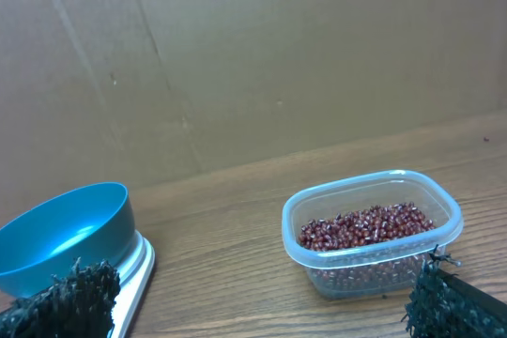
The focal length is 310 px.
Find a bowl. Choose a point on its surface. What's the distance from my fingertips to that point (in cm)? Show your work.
Where the fingertips would meet: pixel (268, 279), depth ≈ 9.5 cm
Bowl: pixel (376, 268), depth ≈ 26.1 cm
Forward = object depth - fingertip depth = 26.1 - 9.5 = 16.6 cm
Right of the fingertips ≈ 9.3 cm
Down from the fingertips ≈ 5.2 cm
Distance = √(forward² + right² + down²) = √(16.6² + 9.3² + 5.2²) = 19.7 cm
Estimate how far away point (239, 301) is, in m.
0.32
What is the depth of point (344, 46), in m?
0.54
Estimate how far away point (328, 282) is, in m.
0.28
